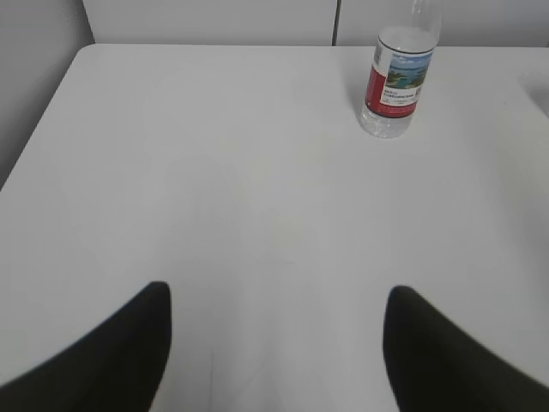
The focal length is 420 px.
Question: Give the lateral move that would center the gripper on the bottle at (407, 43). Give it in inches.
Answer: Should be 5.5 in right.

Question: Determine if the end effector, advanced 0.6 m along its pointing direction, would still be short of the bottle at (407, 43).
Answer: no

